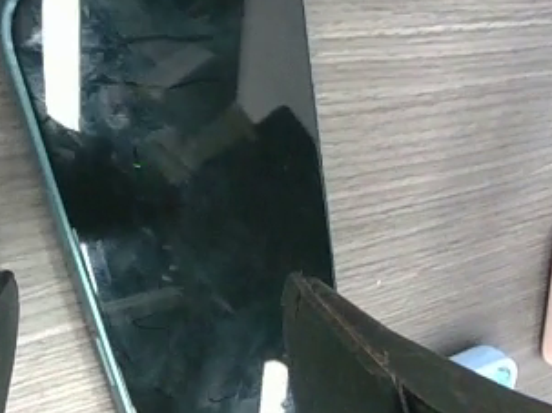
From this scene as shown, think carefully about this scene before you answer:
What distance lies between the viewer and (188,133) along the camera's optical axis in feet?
0.523

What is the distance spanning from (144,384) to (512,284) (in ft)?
0.534

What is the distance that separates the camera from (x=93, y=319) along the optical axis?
164 millimetres

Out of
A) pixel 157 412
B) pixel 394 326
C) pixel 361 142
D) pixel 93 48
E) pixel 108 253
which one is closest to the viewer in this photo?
pixel 93 48

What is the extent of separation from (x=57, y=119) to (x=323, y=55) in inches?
2.97

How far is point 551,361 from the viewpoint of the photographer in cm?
31.6

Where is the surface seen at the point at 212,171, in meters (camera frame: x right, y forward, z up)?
(-0.015, 0.167, 0.008)

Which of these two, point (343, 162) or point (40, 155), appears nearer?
point (40, 155)

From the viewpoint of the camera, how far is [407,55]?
20.4cm

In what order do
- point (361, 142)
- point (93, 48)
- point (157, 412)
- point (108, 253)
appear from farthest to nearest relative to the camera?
1. point (361, 142)
2. point (157, 412)
3. point (108, 253)
4. point (93, 48)

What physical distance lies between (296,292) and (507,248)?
0.157m

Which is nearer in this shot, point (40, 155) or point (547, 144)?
point (40, 155)

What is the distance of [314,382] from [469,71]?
133 millimetres

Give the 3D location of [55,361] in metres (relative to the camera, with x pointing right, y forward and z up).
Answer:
(-0.054, 0.170, -0.038)

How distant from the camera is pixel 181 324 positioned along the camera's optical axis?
0.586 ft

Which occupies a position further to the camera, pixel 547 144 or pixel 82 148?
pixel 547 144

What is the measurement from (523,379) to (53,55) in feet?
0.850

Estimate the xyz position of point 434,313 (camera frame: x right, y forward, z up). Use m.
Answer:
(0.054, 0.261, -0.037)

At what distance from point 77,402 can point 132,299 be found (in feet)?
0.116

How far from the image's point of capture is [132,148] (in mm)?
151

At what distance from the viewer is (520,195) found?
0.265 metres

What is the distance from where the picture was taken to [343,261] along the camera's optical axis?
221 millimetres

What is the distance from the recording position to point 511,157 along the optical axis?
9.96 inches
